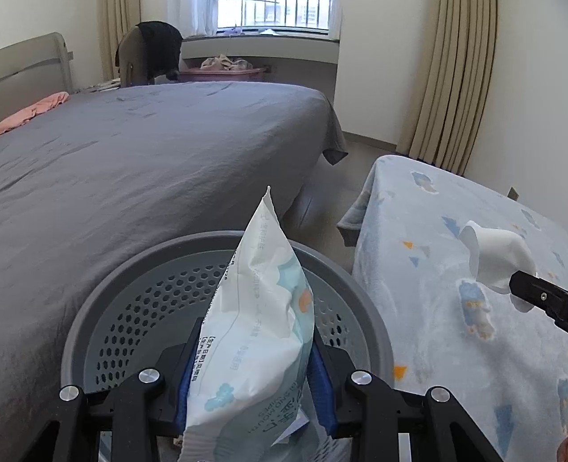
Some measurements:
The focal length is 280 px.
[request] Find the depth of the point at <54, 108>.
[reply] 114.7 centimetres
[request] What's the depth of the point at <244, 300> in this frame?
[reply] 9.8 centimetres
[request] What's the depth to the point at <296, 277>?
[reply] 10.8 centimetres
